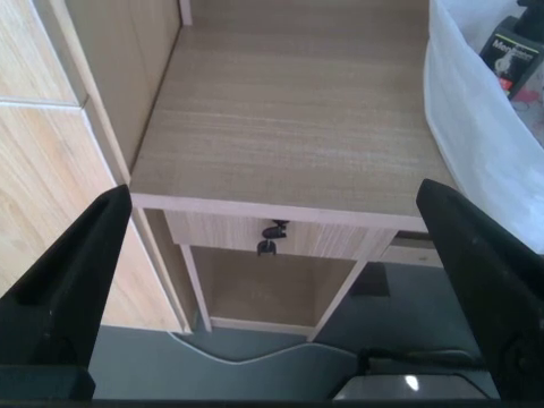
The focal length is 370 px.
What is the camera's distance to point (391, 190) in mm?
432

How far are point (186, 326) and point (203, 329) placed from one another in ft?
0.270

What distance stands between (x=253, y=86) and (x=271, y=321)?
60.9 centimetres

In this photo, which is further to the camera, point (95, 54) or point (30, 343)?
point (95, 54)

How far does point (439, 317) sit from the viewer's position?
1.092 metres

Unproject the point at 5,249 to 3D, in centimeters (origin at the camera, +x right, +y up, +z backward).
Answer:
(-43.5, -7.5, -57.0)

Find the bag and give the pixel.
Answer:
[489,147]

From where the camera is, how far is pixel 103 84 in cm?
33.1

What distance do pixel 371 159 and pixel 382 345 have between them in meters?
0.741

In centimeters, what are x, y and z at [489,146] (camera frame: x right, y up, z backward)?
(20.4, 5.4, -37.5)

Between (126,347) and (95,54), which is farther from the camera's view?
(126,347)

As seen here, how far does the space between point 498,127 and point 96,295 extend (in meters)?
0.384

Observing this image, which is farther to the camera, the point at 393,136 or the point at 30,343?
the point at 393,136

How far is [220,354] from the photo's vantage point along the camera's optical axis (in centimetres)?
97.6

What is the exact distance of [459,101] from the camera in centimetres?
41.2

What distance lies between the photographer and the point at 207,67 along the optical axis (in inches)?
20.71

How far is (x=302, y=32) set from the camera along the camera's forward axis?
59.3cm

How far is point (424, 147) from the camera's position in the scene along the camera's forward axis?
47.5 centimetres
